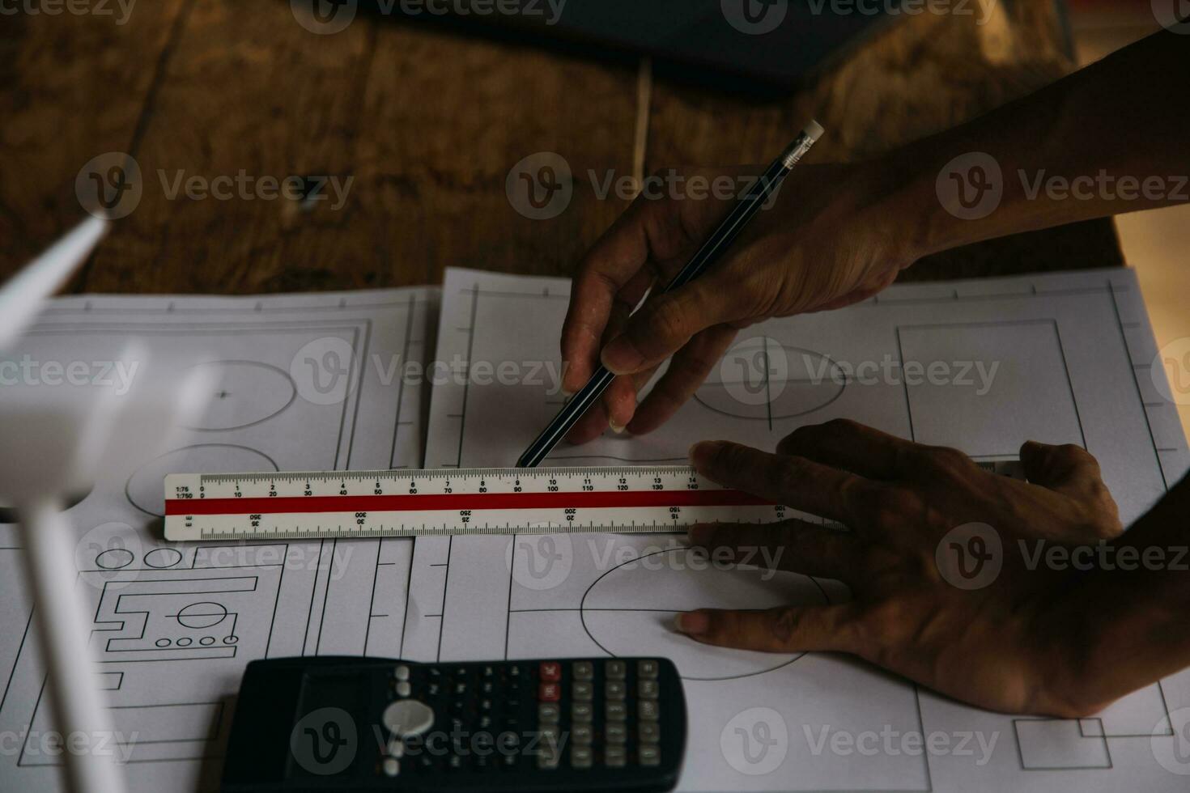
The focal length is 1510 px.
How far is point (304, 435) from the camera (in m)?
0.574
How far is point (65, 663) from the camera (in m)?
0.507
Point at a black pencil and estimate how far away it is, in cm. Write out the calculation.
Position in the image: (678, 281)
Edges: (524, 466), (817, 124)
Span in pixels = √((817 − 524)² + (466 − 124)²) = 450 px
Real span ≈ 16.5 cm
Depth = focal length × real span ÷ span in pixels = 1510 × 16.5 ÷ 450 = 55.4 cm
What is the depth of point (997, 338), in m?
0.592
